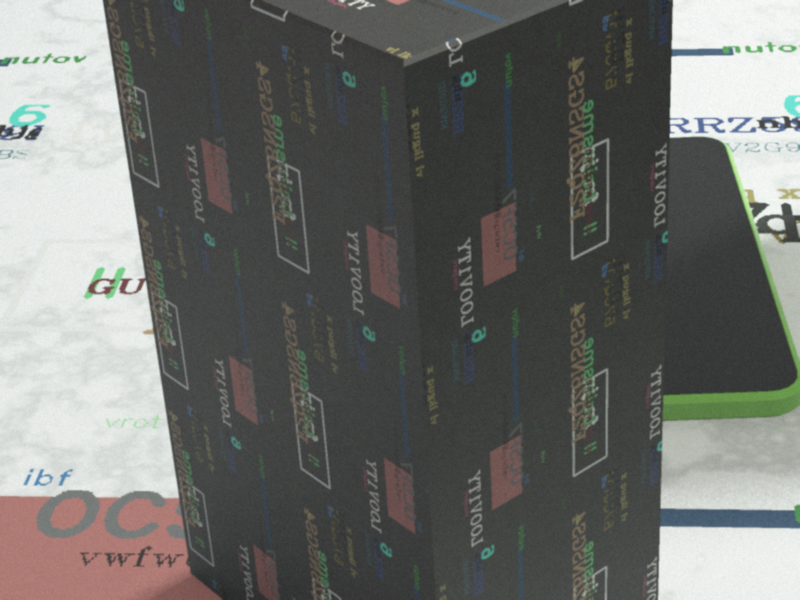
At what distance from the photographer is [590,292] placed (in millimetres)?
334

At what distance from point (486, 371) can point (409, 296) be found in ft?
0.087

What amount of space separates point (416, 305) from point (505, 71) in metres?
0.043

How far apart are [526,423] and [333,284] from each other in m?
0.047

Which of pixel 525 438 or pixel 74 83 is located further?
pixel 74 83

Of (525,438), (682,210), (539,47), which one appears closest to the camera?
(539,47)

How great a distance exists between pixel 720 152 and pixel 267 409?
26.9cm

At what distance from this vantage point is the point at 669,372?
0.475 meters

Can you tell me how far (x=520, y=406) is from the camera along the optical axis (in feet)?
1.091

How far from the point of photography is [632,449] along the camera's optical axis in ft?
1.191

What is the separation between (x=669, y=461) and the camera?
45.5cm

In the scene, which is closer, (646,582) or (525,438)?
(525,438)

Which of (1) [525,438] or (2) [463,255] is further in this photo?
(1) [525,438]

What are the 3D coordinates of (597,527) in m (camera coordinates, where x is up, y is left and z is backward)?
(-0.047, -0.041, -0.365)

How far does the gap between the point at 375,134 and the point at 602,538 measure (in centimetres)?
11.7

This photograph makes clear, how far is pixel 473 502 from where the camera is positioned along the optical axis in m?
0.334

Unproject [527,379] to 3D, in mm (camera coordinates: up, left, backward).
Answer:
(-15, -24, -331)

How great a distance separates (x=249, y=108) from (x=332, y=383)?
0.181ft

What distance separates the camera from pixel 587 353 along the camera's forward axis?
1.118ft

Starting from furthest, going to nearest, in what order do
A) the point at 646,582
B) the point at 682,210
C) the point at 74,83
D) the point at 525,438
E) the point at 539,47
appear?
the point at 74,83 → the point at 682,210 → the point at 646,582 → the point at 525,438 → the point at 539,47

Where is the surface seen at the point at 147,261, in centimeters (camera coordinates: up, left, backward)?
(0.8, 5.5, -37.9)

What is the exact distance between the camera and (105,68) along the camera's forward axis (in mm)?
695

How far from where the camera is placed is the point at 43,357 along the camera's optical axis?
51.5 cm
